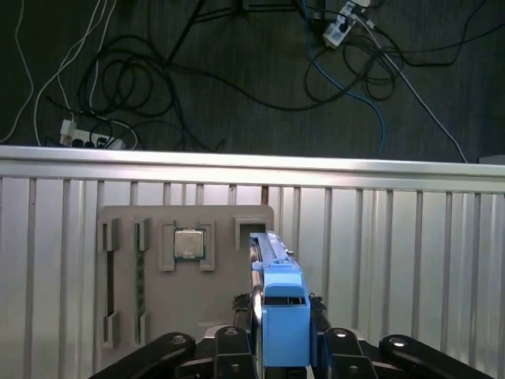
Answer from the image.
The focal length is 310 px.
From the image, the width of the processor chip is estimated at 3.5 cm.
The camera is separated from the green memory stick by 35.5 cm.
From the camera's viewpoint, the farther of the processor chip and the disk is the processor chip.
